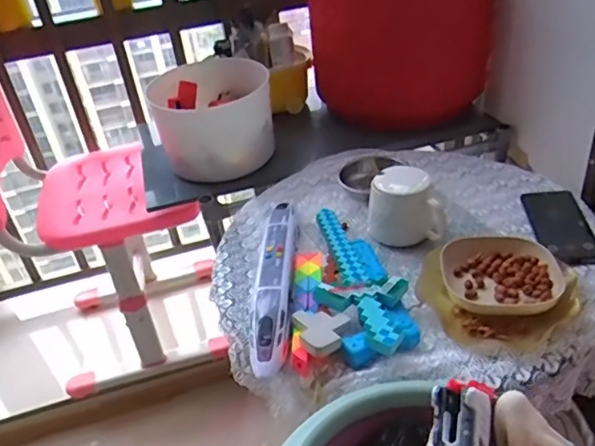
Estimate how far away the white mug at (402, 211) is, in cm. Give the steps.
Edge pixels: (405, 165), (405, 247)
Actual size ≈ 12.2 cm
Size in pixels = 247 - 165 = 82 px
Focal length ≈ 540 px
Depth = focal length * actual size / size in pixels = 540 * 12.2 / 82 = 80.3 cm
